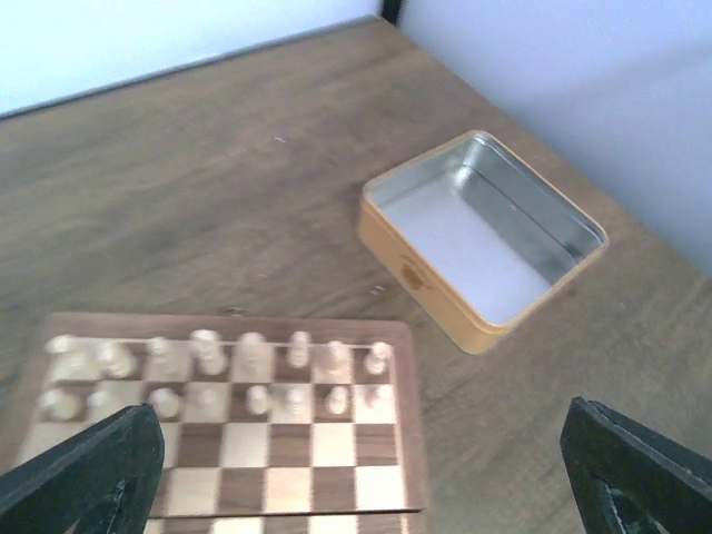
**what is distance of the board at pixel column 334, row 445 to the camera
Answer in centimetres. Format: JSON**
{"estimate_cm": 31.1}

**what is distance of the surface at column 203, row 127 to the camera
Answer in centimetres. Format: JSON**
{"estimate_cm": 50.6}

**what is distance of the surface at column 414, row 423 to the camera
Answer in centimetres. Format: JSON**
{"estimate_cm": 32.8}

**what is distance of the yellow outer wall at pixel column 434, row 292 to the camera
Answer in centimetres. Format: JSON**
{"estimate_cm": 38.5}

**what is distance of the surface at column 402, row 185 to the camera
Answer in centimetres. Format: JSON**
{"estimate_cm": 46.3}

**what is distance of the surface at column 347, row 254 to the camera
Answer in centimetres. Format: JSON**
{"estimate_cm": 43.6}

